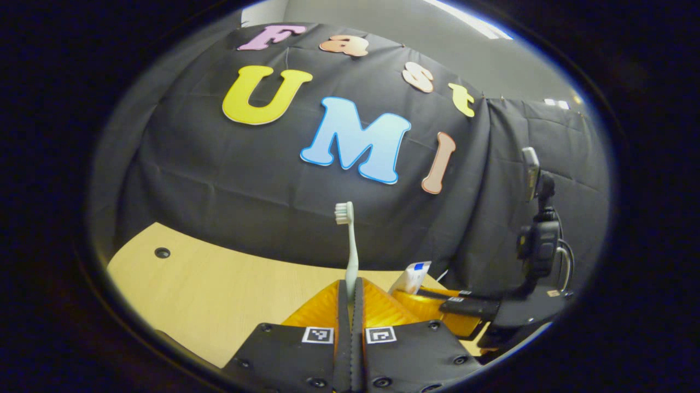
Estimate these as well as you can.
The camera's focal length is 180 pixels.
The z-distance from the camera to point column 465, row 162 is 854 mm.
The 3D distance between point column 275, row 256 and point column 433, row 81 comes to 1361 mm.
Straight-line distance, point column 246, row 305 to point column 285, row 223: 398 mm.
